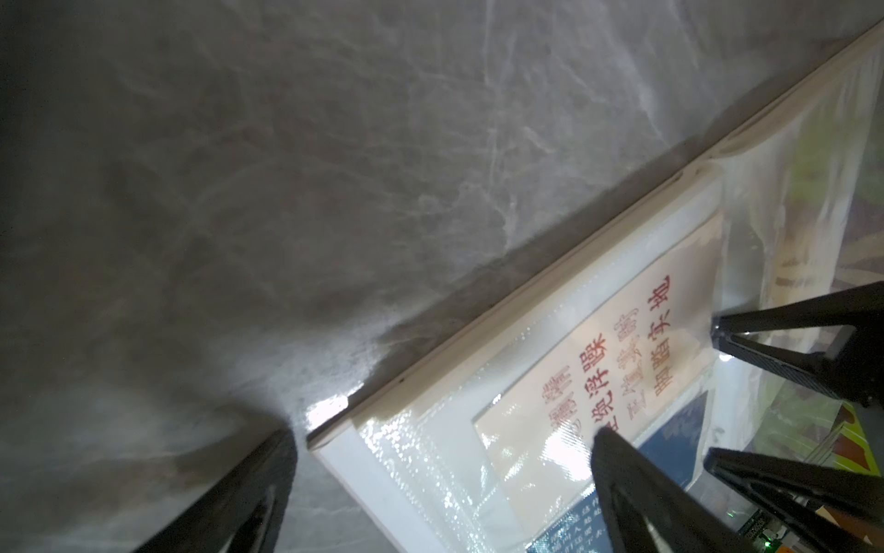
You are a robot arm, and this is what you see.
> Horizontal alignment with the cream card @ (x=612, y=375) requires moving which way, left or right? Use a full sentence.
From the hand's current position, the cream card @ (x=612, y=375) is to the right.
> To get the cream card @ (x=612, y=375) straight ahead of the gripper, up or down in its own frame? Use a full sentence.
In the end effector's frame, the vertical direction toward the cream card @ (x=612, y=375) is down.
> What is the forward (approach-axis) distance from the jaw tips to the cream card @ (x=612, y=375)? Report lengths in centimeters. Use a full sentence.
Along where the gripper points, the separation between its tips and the cream card @ (x=612, y=375) is 5.7 cm.
